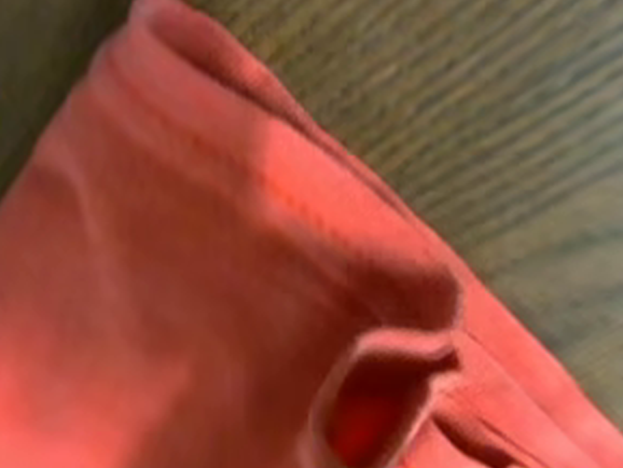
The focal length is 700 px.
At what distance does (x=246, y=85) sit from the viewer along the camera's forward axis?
0.355 ft

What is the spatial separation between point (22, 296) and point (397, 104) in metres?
0.079

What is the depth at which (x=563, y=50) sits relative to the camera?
9.8 cm

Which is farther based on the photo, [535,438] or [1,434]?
[1,434]

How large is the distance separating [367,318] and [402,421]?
0.020 meters

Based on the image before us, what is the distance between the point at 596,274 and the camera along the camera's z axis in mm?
109

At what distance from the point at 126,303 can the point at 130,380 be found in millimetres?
17

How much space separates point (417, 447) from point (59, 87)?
0.085 meters

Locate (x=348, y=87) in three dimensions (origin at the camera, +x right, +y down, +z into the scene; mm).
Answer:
(6, -22, 106)

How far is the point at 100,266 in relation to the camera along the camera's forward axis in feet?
0.414

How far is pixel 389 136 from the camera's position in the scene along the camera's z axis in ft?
0.354

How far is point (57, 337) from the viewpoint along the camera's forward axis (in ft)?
0.442

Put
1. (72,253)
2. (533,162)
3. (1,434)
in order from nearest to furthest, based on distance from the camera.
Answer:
(533,162), (72,253), (1,434)

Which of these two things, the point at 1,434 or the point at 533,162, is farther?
the point at 1,434

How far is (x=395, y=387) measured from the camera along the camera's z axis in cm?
12.0

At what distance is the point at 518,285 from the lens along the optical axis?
0.371ft

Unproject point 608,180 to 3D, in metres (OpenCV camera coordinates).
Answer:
(0.045, -0.008, 0.103)

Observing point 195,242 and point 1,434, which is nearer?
point 195,242

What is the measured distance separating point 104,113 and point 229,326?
42mm

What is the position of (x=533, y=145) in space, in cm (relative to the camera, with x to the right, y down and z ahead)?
(3.3, -1.3, 10.4)

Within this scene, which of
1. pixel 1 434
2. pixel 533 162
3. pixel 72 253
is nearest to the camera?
pixel 533 162

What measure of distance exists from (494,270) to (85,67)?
7.3cm

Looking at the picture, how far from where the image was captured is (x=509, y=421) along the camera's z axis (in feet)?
0.392
